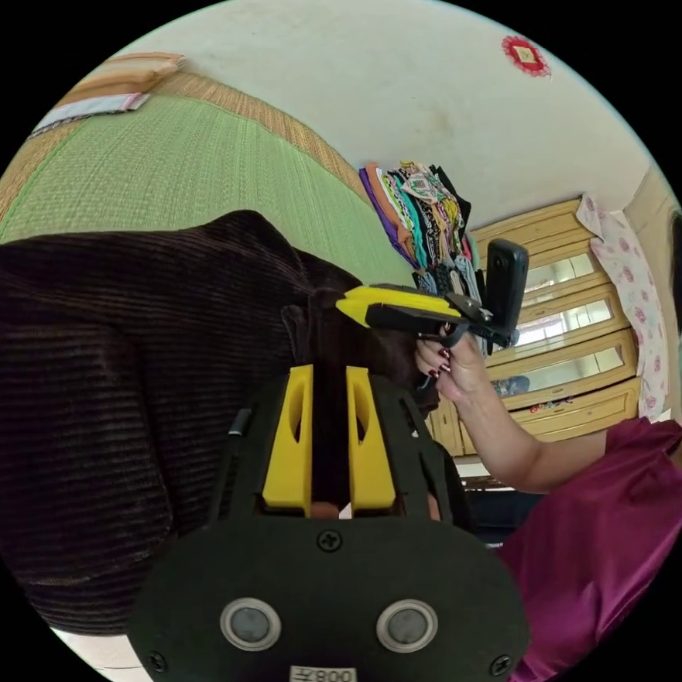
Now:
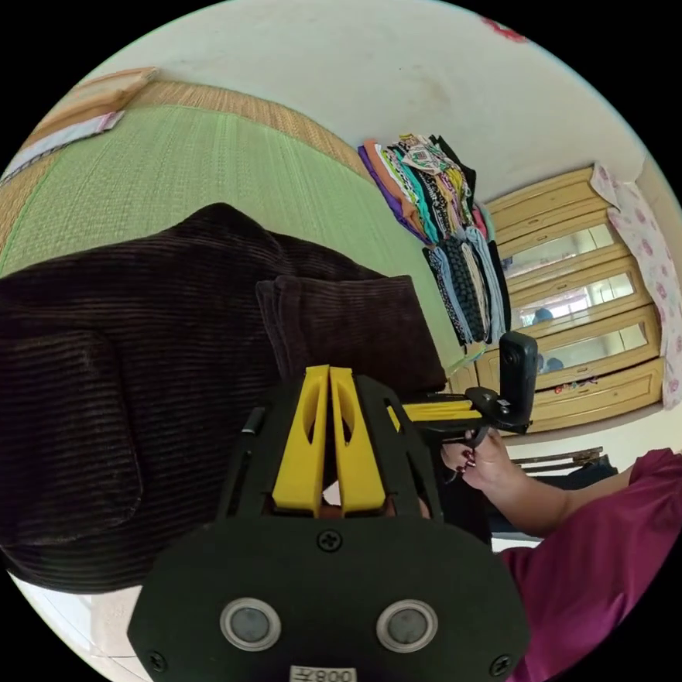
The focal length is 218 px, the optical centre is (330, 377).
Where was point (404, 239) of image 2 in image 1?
[397, 263]
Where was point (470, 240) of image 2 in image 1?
[458, 268]
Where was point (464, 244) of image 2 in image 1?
[452, 271]
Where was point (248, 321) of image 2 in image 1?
[273, 336]
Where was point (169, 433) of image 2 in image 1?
[197, 452]
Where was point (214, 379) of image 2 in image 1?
[243, 394]
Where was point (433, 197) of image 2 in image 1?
[427, 225]
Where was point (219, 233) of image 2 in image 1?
[248, 241]
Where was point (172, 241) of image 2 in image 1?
[202, 241]
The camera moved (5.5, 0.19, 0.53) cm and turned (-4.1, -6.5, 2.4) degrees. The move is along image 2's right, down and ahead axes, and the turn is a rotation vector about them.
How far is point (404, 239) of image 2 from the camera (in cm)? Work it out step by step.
Match in image 1: (397, 263)
Lens distortion: too large to triangulate
Depth ≈ 75.4 cm
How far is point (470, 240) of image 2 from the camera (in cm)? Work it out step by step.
Match in image 1: (458, 268)
Lens distortion: too large to triangulate
Depth ≈ 70.2 cm
